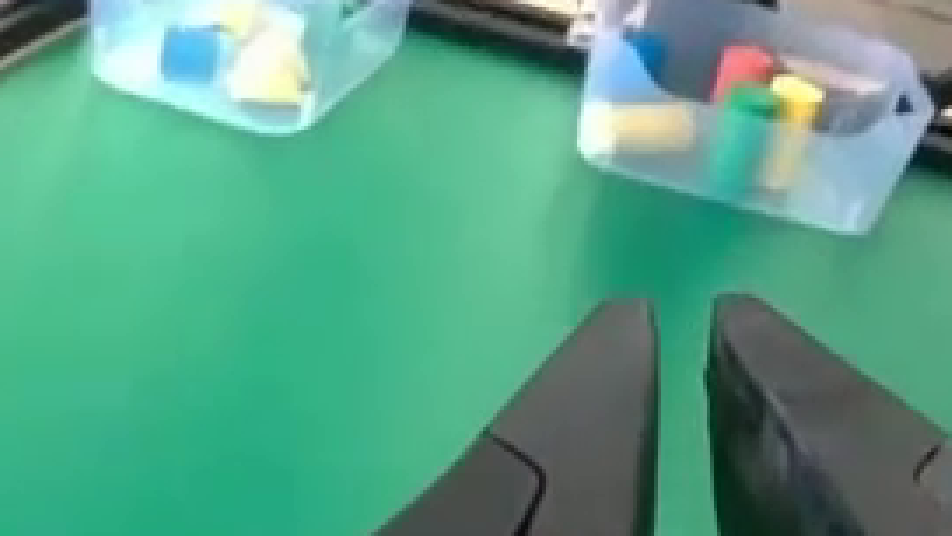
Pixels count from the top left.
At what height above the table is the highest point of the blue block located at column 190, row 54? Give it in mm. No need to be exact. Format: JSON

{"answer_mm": 40}

